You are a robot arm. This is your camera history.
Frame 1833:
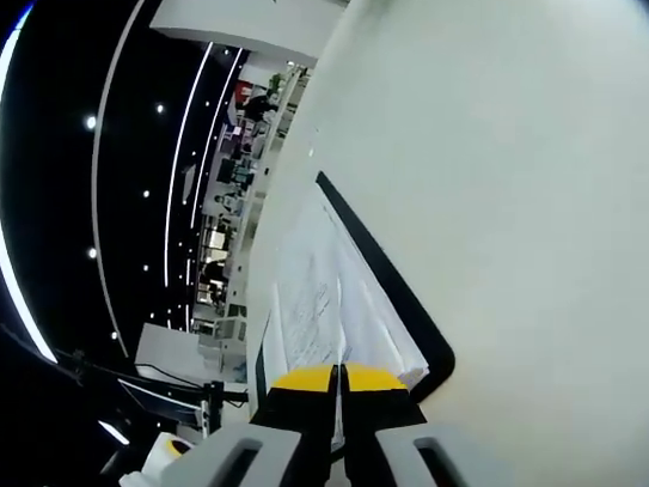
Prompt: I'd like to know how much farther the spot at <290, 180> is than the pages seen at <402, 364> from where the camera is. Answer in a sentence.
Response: The camera's distance to the spot at <290, 180> is greater than its distance to the pages seen at <402, 364> by 18.4 in.

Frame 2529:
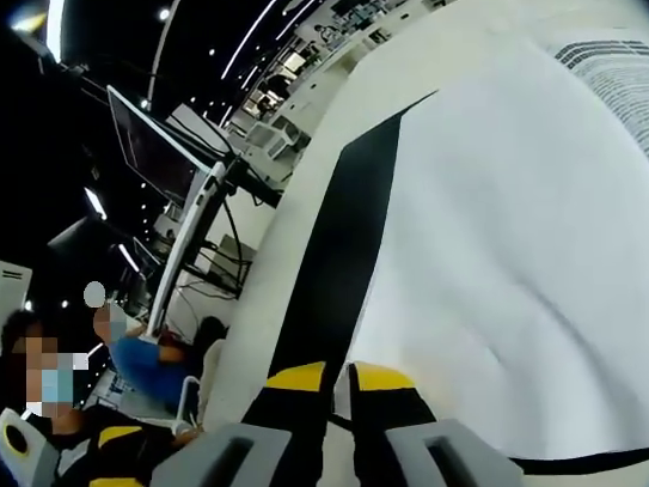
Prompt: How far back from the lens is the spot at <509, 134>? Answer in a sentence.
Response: Measured from the camera, the spot at <509, 134> is 4.7 in away.

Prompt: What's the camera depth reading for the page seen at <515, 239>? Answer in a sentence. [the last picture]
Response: The page seen at <515, 239> lies at roughly 3.7 in from the camera.

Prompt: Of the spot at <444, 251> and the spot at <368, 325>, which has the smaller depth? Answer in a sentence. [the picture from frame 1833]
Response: Of the spot at <444, 251> and the spot at <368, 325>, nearest the camera position is the spot at <444, 251>.

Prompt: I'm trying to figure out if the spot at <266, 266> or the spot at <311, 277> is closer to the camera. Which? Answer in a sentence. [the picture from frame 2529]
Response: Measured from the camera, the closer of the spot at <266, 266> and the spot at <311, 277> is the spot at <311, 277>.

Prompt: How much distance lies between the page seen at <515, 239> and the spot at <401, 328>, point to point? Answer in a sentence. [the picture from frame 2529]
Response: A string stretched from the page seen at <515, 239> to the spot at <401, 328> would measure 3.0 in.

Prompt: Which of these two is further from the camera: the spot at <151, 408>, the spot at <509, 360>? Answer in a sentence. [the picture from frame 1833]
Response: Between the spot at <151, 408> and the spot at <509, 360>, the greater distance from the camera belongs to the spot at <151, 408>.

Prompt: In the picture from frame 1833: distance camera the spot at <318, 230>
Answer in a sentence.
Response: The estimated depth of the spot at <318, 230> from the camera is 11.5 in.

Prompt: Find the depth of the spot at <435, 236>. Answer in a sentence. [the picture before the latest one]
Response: Relative to the camera, the spot at <435, 236> sits at a depth of 5.1 in.

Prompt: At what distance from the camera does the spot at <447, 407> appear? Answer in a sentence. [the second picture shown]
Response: The picture puts the spot at <447, 407> at a depth of 3.2 in.

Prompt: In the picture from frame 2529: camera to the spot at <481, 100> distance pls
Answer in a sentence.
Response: Measured from the camera, the spot at <481, 100> is 6.1 in away.

